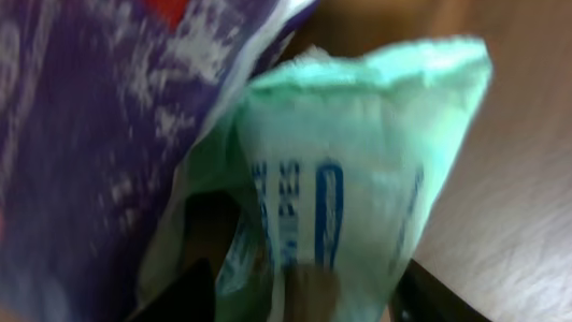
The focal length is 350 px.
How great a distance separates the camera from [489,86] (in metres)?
0.091

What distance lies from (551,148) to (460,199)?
0.026 meters

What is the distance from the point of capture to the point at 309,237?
3.13 inches

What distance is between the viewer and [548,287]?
0.317ft

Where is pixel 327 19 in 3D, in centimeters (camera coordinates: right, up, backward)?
(1.1, 3.9, -9.5)

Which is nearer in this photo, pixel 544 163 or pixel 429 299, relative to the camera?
pixel 429 299

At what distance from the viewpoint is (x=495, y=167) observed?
9.4 centimetres

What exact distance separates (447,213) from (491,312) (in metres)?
0.033

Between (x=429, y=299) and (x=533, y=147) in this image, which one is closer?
(x=429, y=299)

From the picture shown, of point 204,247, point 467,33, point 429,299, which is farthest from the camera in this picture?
point 204,247

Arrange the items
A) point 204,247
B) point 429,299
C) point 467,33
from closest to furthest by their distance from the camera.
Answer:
point 429,299
point 467,33
point 204,247

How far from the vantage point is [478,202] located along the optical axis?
96 millimetres

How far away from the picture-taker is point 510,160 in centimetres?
9.3

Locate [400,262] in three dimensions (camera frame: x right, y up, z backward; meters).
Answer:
(0.027, -0.024, -0.081)

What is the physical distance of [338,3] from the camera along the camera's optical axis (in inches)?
3.69

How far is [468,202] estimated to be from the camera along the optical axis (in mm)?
97

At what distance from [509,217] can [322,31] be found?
7.3 cm

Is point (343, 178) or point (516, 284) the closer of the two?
point (343, 178)

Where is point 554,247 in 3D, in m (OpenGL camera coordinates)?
(0.075, -0.024, -0.095)

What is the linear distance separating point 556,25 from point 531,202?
0.046 m

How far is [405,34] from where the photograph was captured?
92 mm
